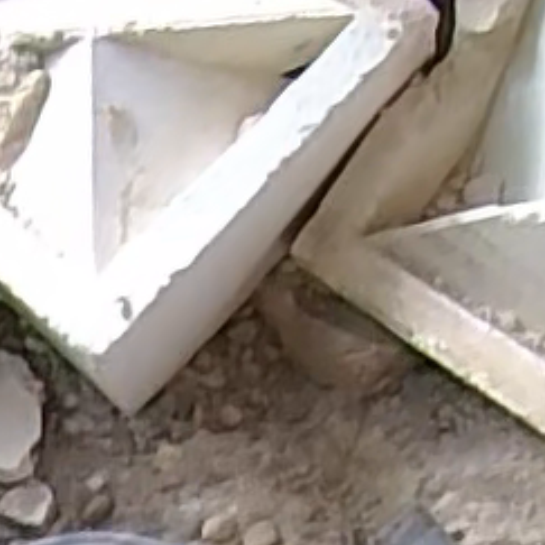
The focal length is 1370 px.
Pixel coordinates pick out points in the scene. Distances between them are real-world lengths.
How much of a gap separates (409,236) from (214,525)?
0.464 feet

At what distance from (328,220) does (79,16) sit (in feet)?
0.452

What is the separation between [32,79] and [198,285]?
0.113 metres

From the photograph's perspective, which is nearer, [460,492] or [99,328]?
[99,328]

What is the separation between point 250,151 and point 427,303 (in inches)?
3.66

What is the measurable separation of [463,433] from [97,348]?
0.553ft

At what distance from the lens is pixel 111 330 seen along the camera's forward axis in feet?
1.691

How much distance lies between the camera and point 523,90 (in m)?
0.582

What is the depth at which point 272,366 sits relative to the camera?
24.19 inches

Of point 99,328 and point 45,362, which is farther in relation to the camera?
point 45,362

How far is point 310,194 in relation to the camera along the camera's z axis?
1.871ft

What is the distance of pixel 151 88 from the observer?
1.876ft

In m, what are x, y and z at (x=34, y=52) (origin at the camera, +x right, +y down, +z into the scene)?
(-0.099, -0.092, 0.563)

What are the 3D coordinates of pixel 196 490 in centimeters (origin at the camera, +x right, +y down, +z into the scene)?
(-3.2, 9.0, 57.4)

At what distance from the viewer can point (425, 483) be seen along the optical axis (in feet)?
1.875

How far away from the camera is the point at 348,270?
22.32 inches

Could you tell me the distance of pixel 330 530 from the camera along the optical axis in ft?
1.839

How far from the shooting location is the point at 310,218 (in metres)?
0.584

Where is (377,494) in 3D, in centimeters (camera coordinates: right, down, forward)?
(4.2, 9.0, 57.0)

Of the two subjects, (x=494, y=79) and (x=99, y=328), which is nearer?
(x=99, y=328)

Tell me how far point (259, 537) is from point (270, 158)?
6.01 inches
